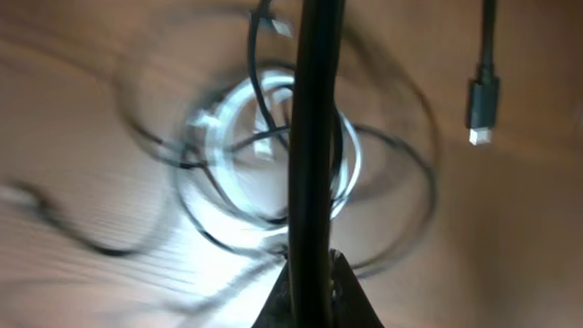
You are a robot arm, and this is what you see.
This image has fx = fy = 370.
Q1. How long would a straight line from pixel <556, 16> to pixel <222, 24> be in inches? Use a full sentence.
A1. In the real scene, pixel <556, 16> and pixel <222, 24> are separated by 10.4 inches, point to point.

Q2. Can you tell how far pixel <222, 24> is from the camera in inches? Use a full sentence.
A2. The distance between the lens and pixel <222, 24> is 11.3 inches.

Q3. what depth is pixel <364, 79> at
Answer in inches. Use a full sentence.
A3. From the viewpoint of this photo, pixel <364, 79> is 11.5 inches away.

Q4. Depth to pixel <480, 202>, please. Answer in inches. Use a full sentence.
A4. From the viewpoint of this photo, pixel <480, 202> is 12.4 inches away.

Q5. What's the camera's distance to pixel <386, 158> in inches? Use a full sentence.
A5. Pixel <386, 158> has a depth from the camera of 12.1 inches.

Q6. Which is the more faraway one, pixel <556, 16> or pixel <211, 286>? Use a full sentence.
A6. Out of pixel <556, 16> and pixel <211, 286>, the one further from the camera is pixel <211, 286>.

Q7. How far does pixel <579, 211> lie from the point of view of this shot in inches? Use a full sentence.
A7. Along the camera's viewing axis, pixel <579, 211> is 12.3 inches out.

